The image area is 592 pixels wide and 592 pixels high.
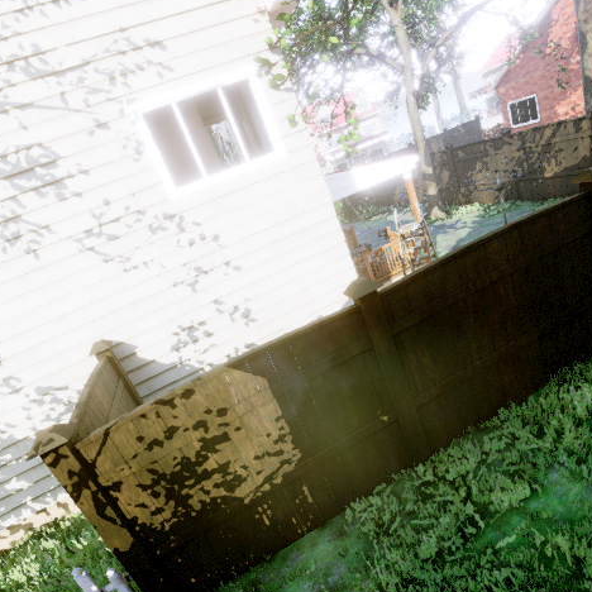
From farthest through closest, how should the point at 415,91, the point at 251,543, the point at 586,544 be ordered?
the point at 415,91 → the point at 251,543 → the point at 586,544

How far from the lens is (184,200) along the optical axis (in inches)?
258

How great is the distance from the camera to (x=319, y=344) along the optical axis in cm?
429

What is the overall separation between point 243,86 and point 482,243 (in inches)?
255

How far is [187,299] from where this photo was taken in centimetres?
683

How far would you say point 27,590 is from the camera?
5.54 meters

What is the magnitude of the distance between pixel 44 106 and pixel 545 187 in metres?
13.7

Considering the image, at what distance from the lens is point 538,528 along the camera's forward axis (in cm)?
371

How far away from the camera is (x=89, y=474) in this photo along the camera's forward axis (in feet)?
12.5

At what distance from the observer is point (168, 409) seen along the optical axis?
394 centimetres

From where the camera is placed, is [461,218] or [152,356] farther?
[461,218]

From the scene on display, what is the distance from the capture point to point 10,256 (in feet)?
19.7

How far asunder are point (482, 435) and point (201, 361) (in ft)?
15.0

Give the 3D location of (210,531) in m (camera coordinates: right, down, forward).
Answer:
(-0.92, 2.56, 4.30)

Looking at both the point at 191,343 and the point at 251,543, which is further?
the point at 191,343

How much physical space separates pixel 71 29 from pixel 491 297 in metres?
6.55

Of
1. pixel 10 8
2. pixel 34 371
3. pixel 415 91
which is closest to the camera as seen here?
pixel 10 8

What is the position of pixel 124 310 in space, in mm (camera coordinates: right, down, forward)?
(-2714, 250, 6576)

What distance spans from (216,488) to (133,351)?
3269mm

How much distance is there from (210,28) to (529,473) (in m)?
7.28

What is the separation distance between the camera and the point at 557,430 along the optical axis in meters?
4.59

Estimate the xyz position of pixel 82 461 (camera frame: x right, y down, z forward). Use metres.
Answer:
(-1.98, 1.54, 3.79)

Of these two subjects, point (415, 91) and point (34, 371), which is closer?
point (34, 371)
